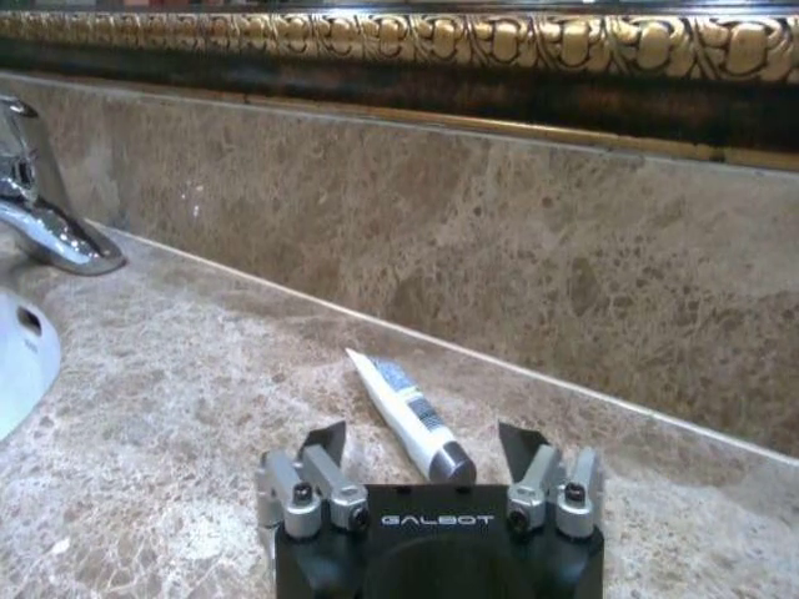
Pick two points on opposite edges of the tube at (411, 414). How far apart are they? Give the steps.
True size: about 2.3 cm
Edge pixels: (393, 428), (428, 403)
Size in the image = sqrt((428 - 393)^2 + (428 - 403)^2) = 43 px
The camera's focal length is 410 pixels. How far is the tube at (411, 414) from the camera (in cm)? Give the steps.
Depth = focal length * true size / size in the image = 410 * 2.3 / 43 = 21.9 cm
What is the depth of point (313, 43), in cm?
29.6
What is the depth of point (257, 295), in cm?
37.2
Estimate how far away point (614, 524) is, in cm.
20.2
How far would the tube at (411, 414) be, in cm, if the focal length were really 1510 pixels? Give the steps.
Depth = focal length * true size / size in the image = 1510 * 2.3 / 43 = 80.8 cm
